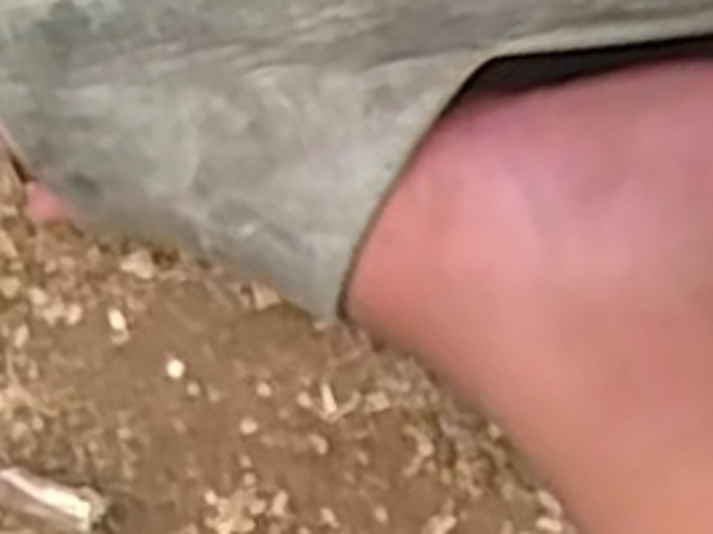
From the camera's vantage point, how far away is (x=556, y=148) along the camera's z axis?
1.521 ft

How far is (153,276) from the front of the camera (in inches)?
22.29

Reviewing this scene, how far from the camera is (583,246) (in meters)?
0.450

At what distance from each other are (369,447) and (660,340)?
0.407 feet

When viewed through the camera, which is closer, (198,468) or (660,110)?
(660,110)

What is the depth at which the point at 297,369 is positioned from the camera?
0.551 m

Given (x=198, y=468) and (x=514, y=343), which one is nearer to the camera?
(x=514, y=343)

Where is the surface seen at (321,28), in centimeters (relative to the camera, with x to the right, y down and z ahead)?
(-1.0, -6.6, 47.0)

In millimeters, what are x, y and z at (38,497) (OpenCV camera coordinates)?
(-105, 76, 555)

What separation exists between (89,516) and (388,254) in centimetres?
15.4

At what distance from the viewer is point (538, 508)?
52.2 cm

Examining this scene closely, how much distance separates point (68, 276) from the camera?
57.5 cm

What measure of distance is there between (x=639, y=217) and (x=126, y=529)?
21.6 cm

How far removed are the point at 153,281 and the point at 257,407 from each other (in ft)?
0.183

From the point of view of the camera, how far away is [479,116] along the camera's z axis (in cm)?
47.2

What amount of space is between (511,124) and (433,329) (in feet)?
0.198

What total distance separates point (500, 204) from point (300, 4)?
0.078 meters

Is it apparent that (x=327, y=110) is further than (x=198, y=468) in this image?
No

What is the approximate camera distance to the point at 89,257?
0.570 metres

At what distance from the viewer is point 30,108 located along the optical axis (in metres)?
0.487

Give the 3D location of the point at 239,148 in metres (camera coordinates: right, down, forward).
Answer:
(-0.033, -0.033, 0.474)
